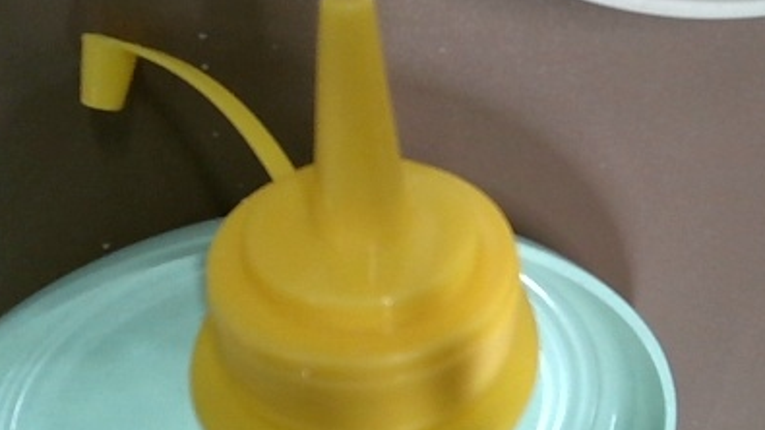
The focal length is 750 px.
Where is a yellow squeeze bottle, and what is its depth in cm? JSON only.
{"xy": [368, 347], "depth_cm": 9.1}
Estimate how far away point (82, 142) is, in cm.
14.8
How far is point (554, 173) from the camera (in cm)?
18.1
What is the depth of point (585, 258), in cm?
20.1
